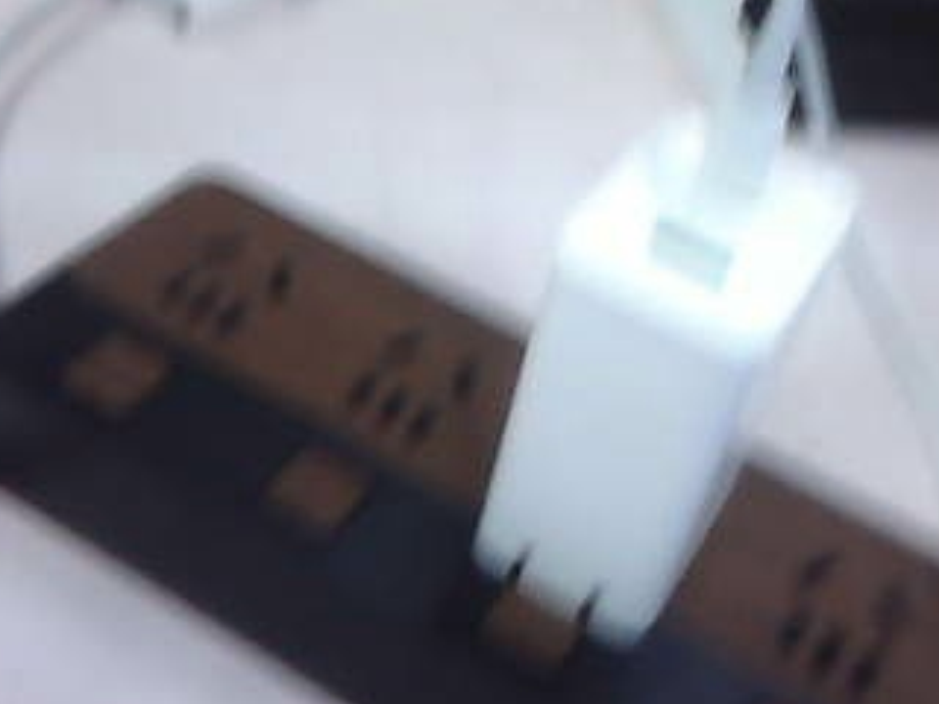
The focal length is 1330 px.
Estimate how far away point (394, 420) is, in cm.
23.7
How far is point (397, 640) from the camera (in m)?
0.207
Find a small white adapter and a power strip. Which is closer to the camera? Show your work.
Small white adapter: at (649, 347), depth ≈ 17.8 cm
Power strip: at (259, 412), depth ≈ 23.2 cm
Compare the depths: 17.8 < 23.2
Closer to the camera: small white adapter
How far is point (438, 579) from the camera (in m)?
0.213
